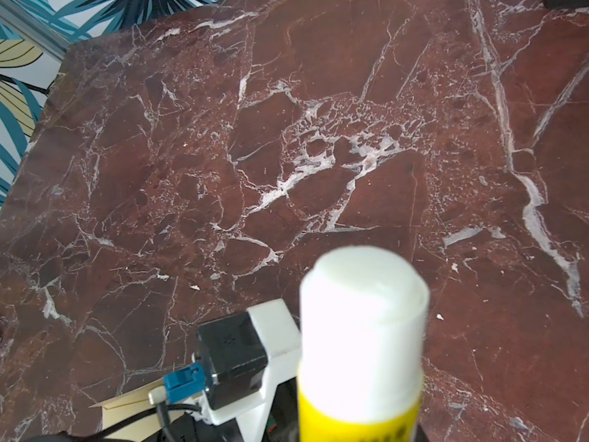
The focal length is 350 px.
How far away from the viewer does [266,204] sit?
398 mm

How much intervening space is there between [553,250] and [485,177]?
78 mm

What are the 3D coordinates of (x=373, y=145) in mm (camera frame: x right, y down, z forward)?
(83, -72, 354)

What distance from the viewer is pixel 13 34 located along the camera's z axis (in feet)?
2.51

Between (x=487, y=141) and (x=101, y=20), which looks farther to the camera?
(x=101, y=20)

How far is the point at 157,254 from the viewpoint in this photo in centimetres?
45.9

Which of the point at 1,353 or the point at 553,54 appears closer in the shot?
the point at 553,54

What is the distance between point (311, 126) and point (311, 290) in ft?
1.18

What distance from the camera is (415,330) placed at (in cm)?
5.5

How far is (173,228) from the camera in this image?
0.46 m

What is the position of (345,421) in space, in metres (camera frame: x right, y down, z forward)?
(0.009, 0.033, 0.060)

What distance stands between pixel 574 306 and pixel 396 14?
0.34 metres

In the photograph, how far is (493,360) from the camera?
9.41 inches

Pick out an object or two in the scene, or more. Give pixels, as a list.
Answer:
- glue stick [360,366]

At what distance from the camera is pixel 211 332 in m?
0.17

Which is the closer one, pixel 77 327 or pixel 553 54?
pixel 553 54

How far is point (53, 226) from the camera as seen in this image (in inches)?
23.19

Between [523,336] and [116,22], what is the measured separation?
0.79 m
